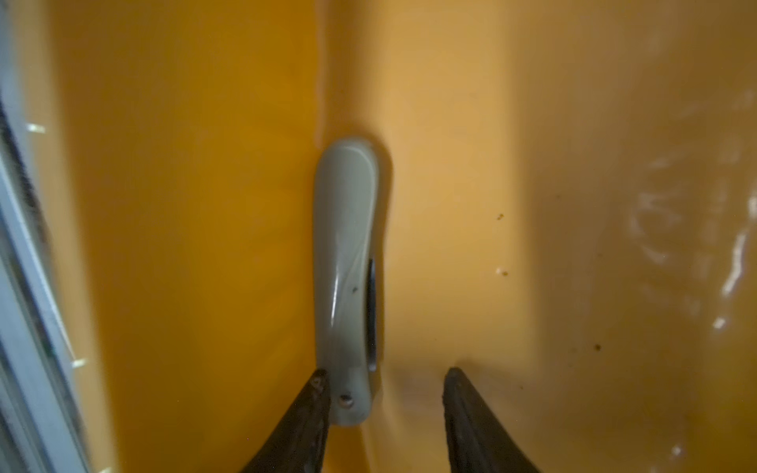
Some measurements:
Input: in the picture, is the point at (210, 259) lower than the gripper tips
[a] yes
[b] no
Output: b
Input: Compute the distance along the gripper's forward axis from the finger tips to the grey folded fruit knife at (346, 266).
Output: 0.015 meters
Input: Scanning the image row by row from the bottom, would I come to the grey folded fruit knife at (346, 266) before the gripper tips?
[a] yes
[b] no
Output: b
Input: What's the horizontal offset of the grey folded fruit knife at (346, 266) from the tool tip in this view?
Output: 0.012 meters to the left
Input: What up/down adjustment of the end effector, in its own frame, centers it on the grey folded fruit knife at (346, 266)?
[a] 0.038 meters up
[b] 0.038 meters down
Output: a
